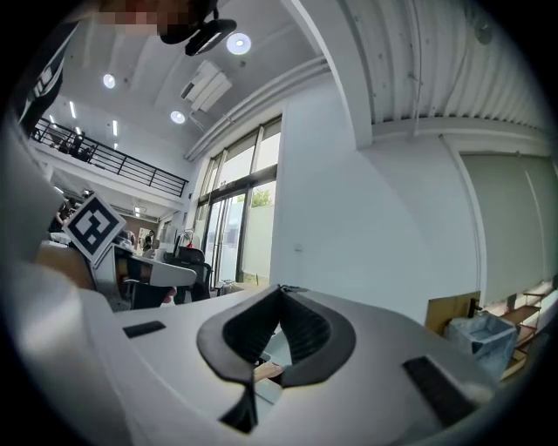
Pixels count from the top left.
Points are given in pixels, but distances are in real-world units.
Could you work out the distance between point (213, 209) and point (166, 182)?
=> ~123.9 in
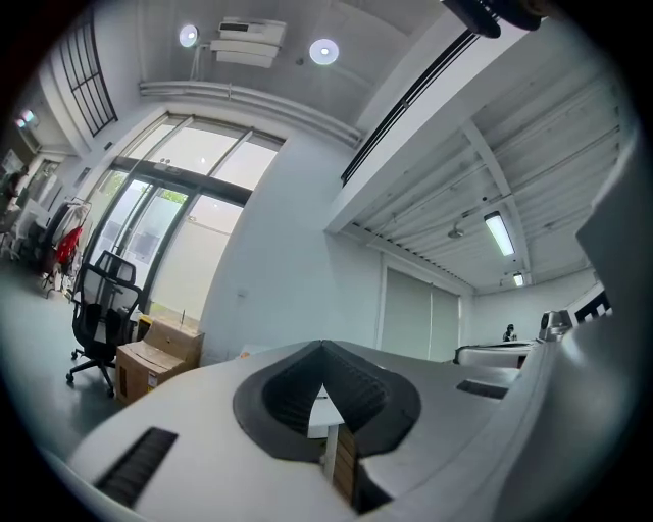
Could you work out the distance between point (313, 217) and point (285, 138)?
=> ~93.5 in
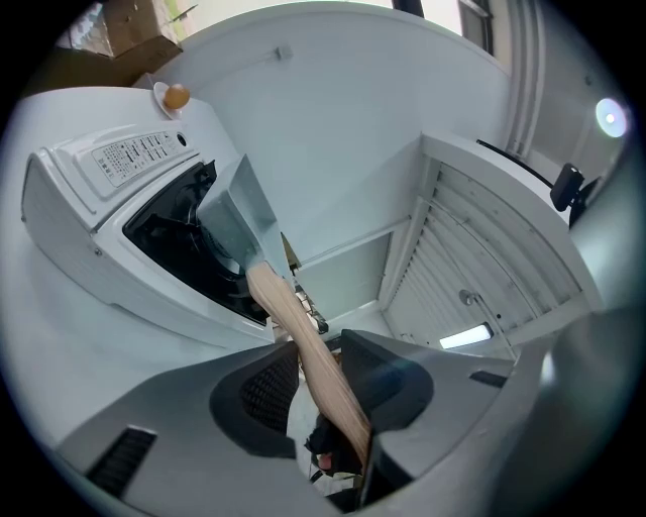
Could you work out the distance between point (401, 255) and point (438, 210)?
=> ~46.3 in
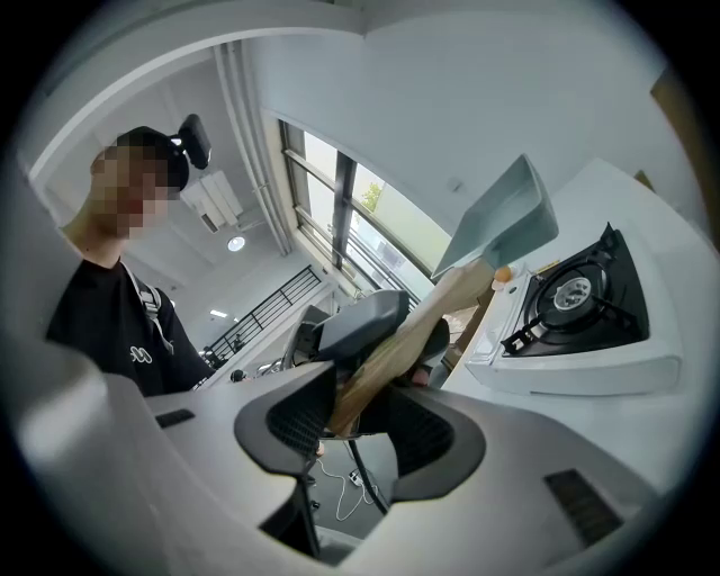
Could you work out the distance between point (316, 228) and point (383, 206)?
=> ~102.6 in
